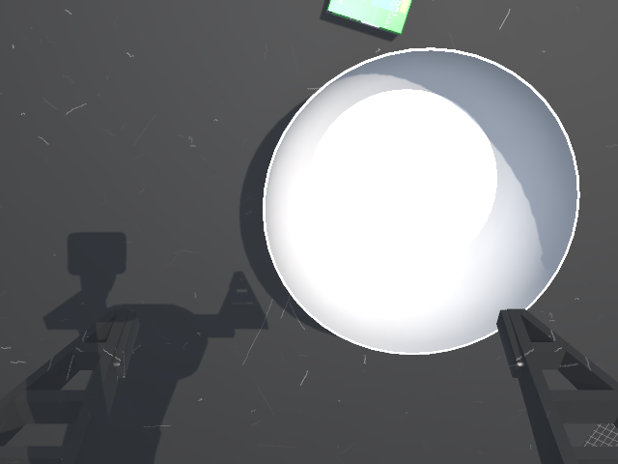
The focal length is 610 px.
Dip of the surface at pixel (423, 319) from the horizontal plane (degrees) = 72
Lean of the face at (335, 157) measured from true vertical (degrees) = 90
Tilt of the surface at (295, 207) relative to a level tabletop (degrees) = 60
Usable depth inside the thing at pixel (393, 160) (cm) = 8.6
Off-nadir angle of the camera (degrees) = 17
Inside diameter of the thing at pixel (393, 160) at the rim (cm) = 21.3
